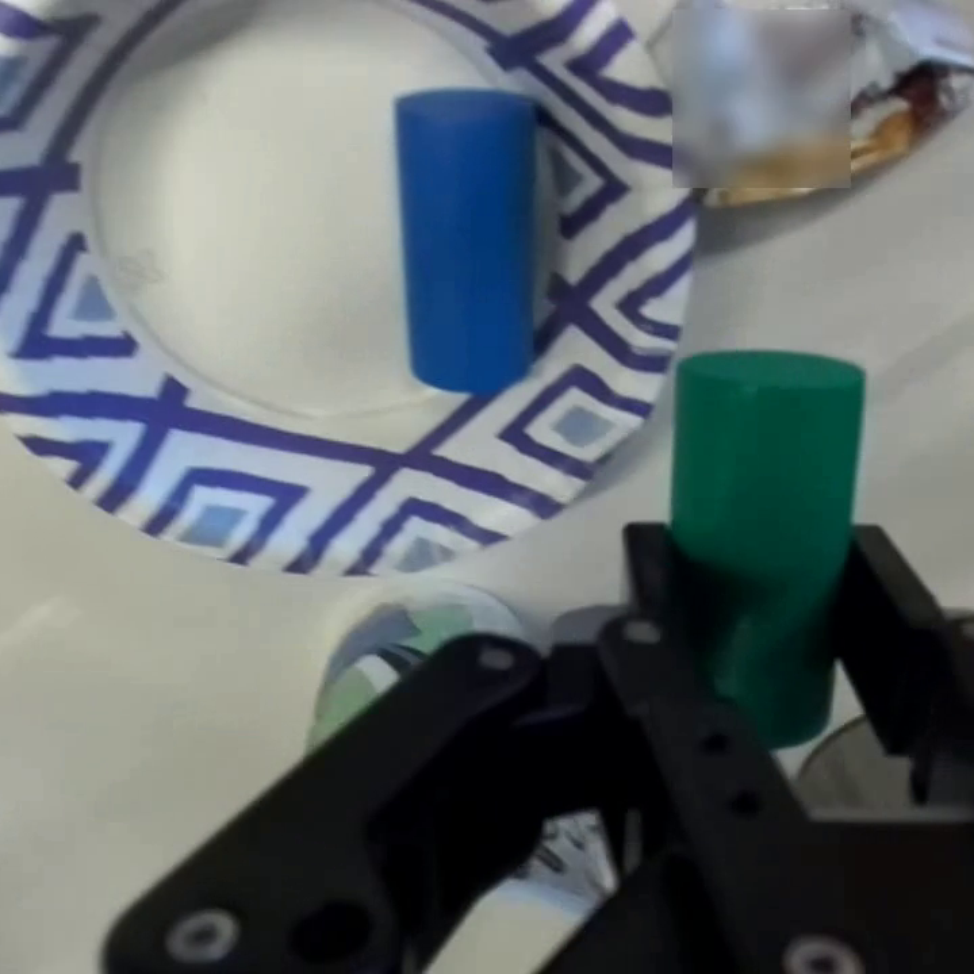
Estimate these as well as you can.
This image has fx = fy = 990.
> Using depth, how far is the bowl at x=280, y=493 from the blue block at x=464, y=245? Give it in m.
0.075 meters.
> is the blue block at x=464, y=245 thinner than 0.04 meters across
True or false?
True.
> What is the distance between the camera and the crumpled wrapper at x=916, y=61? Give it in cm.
18.8 centimeters.
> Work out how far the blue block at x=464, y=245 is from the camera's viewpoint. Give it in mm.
209 millimeters.
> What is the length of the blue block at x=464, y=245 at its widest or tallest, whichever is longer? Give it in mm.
65 millimeters.
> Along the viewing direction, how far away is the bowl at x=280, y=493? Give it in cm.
23.6 centimeters.
